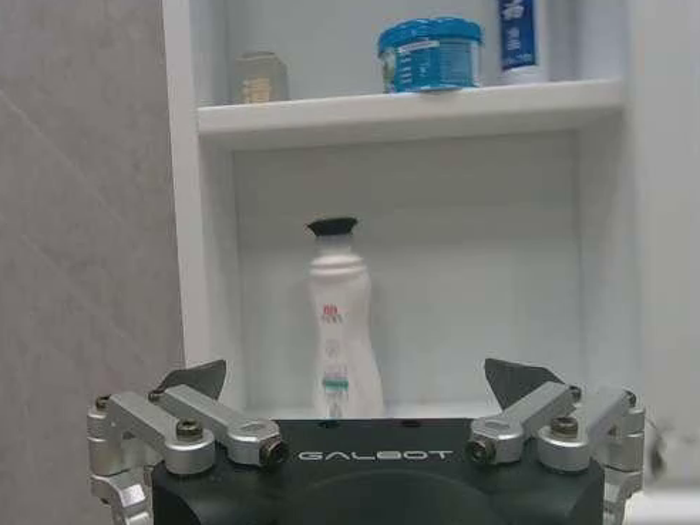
### camera to the black cap at (333,226) distance pls
[inches] Digits only.
14.7

### the small jar at (258,77) further than 6 in from cam
(Y/N)
Y

### Can you tell me which is farther away, the blue jar at (433,53) or the spot at pixel (290,397)?
spot at pixel (290,397)

### Distance from the blue jar at (433,53) to the black cap at (333,226) in inches? Digits only.
4.9

### Next: the spot at pixel (242,303) or the spot at pixel (212,120), which is closer to the camera?
spot at pixel (212,120)

### From the camera, how far is the spot at pixel (271,208) in inches? Digits only.
17.6

### So how far is the spot at pixel (290,397) from the small jar at (258,77) in inches? Digits only.
9.9

